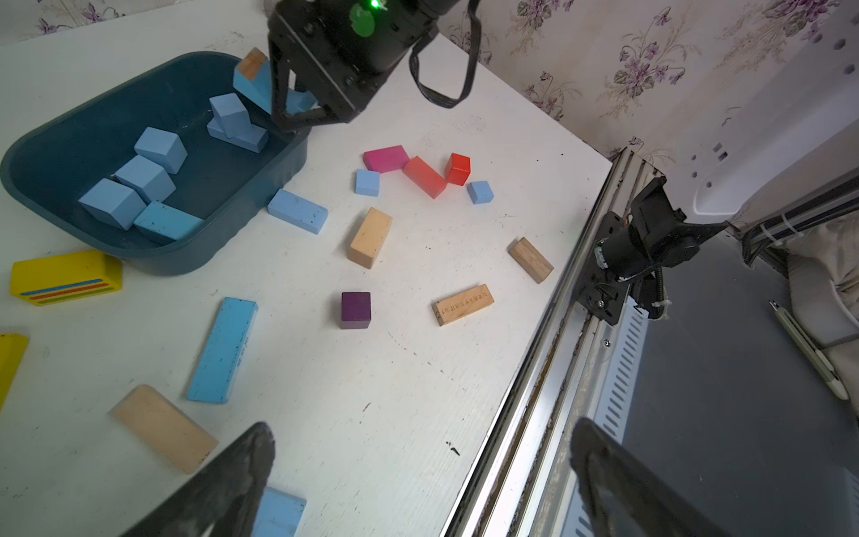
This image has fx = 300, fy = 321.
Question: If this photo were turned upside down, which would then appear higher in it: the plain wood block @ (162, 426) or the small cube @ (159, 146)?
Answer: the plain wood block

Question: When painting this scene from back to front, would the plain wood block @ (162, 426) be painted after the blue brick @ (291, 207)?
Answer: yes

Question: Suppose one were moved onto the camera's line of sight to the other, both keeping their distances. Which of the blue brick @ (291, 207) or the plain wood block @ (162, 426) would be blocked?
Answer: the blue brick

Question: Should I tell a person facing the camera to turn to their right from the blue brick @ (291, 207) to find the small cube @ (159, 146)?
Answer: yes

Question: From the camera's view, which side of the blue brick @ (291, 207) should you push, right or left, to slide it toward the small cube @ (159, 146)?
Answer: right

